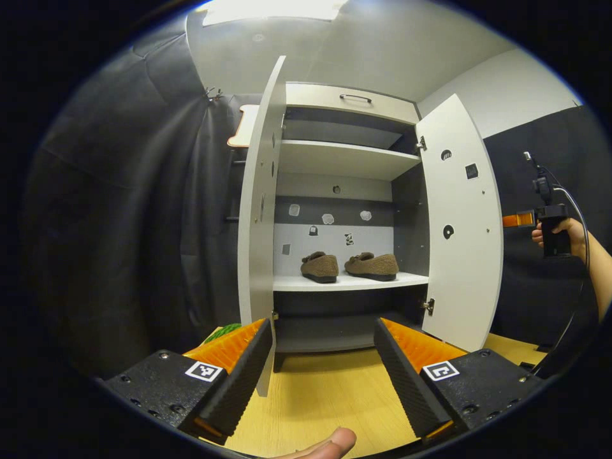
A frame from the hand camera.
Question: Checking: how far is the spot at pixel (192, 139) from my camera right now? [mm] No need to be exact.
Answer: Roughly 776 mm

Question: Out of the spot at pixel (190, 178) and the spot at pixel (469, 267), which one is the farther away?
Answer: The spot at pixel (190, 178)

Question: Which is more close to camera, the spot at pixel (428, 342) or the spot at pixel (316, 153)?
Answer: The spot at pixel (428, 342)

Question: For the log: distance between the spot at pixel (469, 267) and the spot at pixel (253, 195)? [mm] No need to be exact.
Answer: Roughly 491 mm

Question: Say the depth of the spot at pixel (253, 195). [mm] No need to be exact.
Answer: Roughly 255 mm

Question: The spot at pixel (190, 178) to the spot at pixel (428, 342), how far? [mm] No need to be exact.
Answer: Roughly 971 mm

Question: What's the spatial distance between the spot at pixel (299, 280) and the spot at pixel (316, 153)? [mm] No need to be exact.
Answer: Roughly 463 mm

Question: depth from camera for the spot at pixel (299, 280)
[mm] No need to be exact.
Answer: Roughly 581 mm

